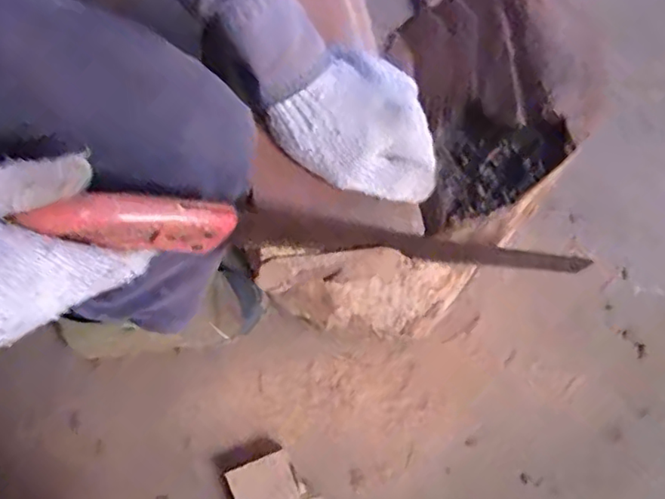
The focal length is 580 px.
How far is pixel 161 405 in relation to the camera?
2.397ft

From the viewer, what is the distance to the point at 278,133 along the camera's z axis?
15.86 inches

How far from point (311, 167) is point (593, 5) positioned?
1136mm

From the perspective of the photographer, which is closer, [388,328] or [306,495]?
[306,495]

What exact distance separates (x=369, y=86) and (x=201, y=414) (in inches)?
19.61

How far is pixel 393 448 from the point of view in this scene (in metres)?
0.728

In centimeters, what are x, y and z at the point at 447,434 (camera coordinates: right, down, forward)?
(15.2, 24.4, 76.2)

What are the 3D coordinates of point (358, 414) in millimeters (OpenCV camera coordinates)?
(33, 210, 730)

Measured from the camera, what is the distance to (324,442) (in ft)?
2.366

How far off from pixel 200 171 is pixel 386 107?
13.7cm

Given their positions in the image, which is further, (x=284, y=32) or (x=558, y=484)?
(x=558, y=484)

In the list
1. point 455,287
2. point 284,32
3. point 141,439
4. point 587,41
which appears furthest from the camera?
point 587,41

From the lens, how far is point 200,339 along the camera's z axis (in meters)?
0.736

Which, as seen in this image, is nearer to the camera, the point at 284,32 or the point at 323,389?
the point at 284,32

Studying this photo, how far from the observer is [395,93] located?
411mm

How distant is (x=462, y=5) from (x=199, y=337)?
49.2 centimetres

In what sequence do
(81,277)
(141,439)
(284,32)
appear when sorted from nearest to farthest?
(81,277) → (284,32) → (141,439)

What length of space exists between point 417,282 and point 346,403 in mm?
210

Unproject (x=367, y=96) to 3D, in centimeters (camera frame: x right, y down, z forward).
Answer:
(2.4, -10.6, 40.4)

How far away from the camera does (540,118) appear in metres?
0.510

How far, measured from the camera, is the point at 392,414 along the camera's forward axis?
729 mm

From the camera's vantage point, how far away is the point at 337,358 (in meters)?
0.782

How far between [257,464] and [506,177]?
0.436m
